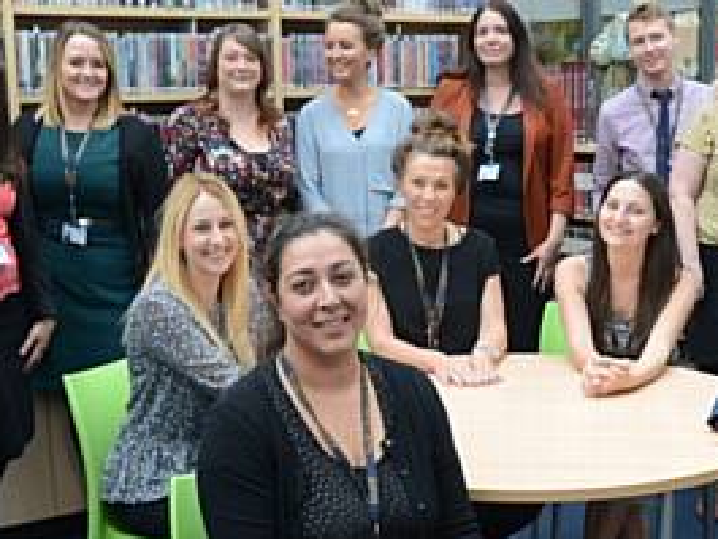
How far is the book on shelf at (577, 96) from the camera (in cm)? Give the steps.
Opposite edges: (562, 62), (590, 140)
True span ≈ 34.5 cm
Span in the image = √((590 - 562)² + (140 - 62)²) = 83 px
Focal length ≈ 1360 px
Distance from the camera = focal length · true span / span in the image = 1360 · 34.5 / 83 = 565.3 cm
